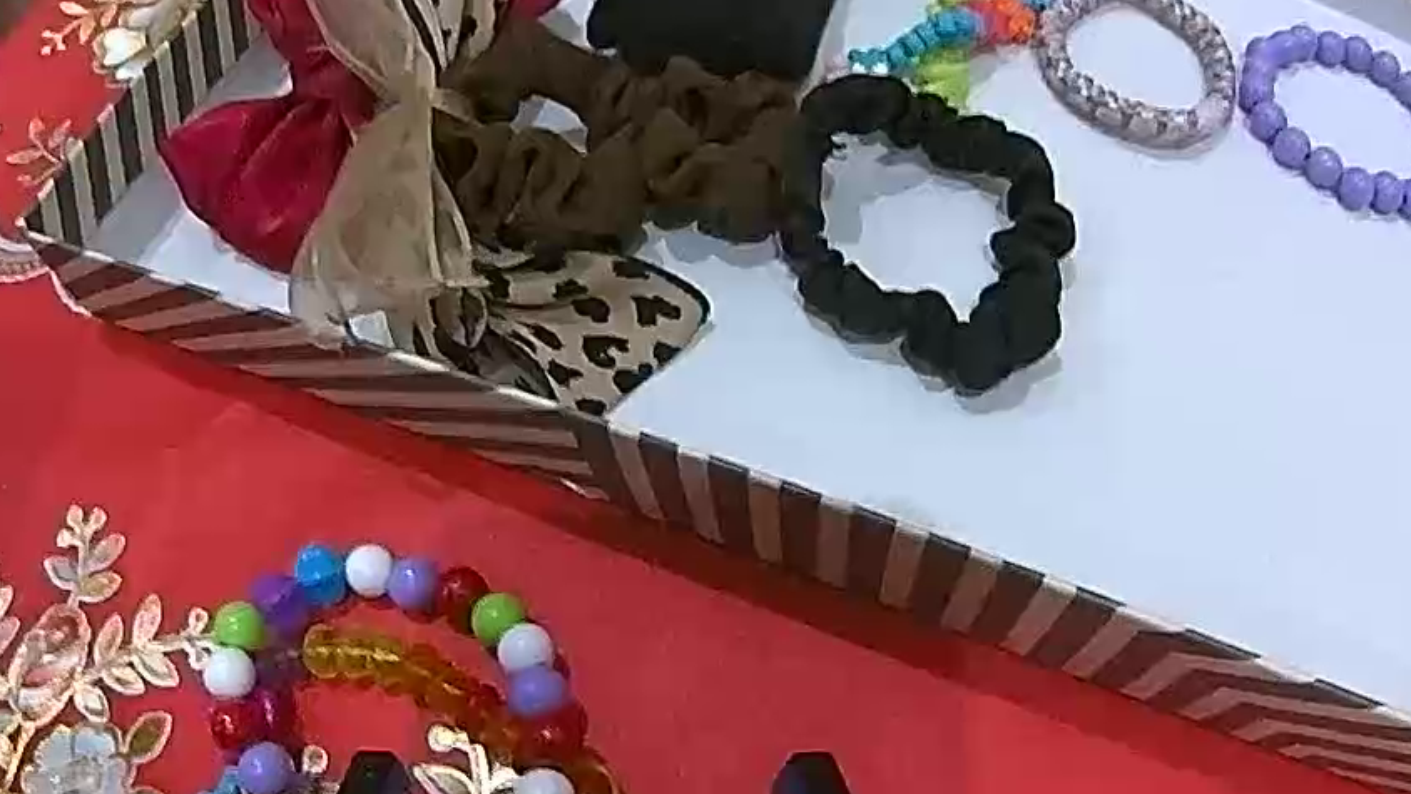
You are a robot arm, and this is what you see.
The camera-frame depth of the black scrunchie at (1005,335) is 17.5 centimetres.
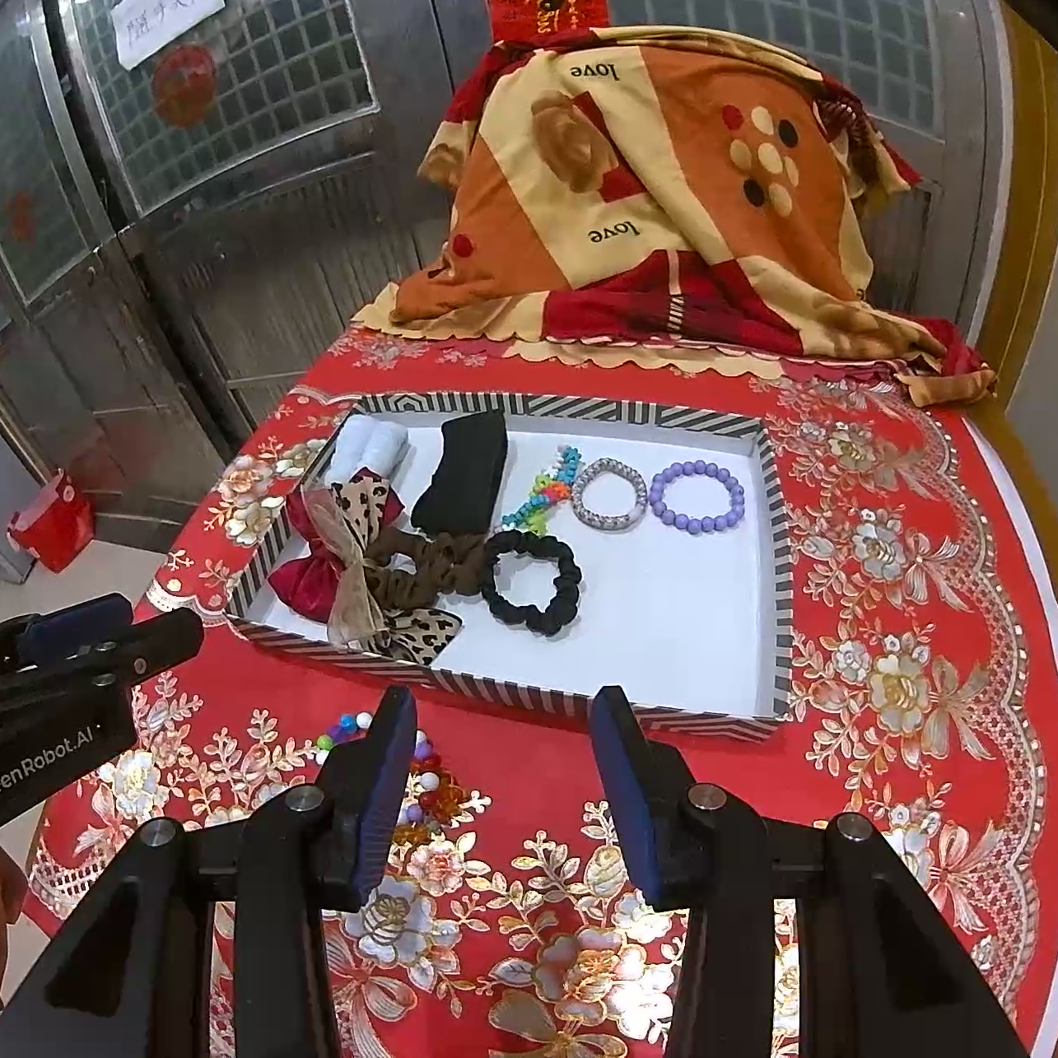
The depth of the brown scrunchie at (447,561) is 30.4 centimetres.
